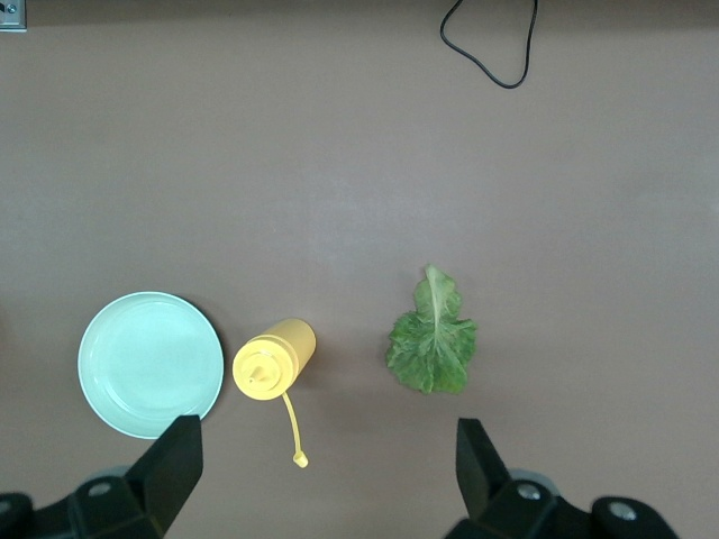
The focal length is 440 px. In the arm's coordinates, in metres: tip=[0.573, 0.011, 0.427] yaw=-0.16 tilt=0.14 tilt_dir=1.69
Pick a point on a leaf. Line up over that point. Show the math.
Leaf: at (430, 353)
Spot straight below the gripper: (363, 320)
Gap right in the picture ≈ 0.088 m
Gap up in the picture ≈ -0.042 m
Picture right, in the arm's axes = (cos(yaw), sin(yaw)) = (cos(-0.16), sin(-0.16)) = (0.987, -0.159)
Picture up, in the arm's axes = (-sin(yaw), cos(yaw)) = (0.159, 0.987)
Move = gap right × picture right + gap up × picture up = 0.088 × (0.987, -0.159) + (-0.042) × (0.159, 0.987) = (0.080, -0.055) m
New position = tip + move = (0.573, 0.011) + (0.080, -0.055) = (0.653, -0.044) m
Distance to move = √(0.080² + (-0.055)²) = 0.097 m
Lined up before the move (within 0.02 m)? 0.097 ≥ 0.02, so no
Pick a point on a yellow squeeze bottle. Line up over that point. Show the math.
Yellow squeeze bottle: at (273, 358)
Spot straight below the gripper: (363, 320)
Gap right in the picture ≈ -0.085 m
Gap up in the picture ≈ -0.020 m
Picture right, in the arm's axes = (cos(yaw), sin(yaw)) = (cos(-0.16), sin(-0.16)) = (0.987, -0.159)
Picture up, in the arm's axes = (-sin(yaw), cos(yaw)) = (0.159, 0.987)
Move = gap right × picture right + gap up × picture up = -0.085 × (0.987, -0.159) + (-0.020) × (0.159, 0.987) = (-0.087, -0.006) m
New position = tip + move = (0.573, 0.011) + (-0.087, -0.006) = (0.486, 0.005) m
Distance to move = √((-0.087)² + (-0.006)²) = 0.087 m
Lined up before the move (within 0.02 m)? 0.087 ≥ 0.02, so no
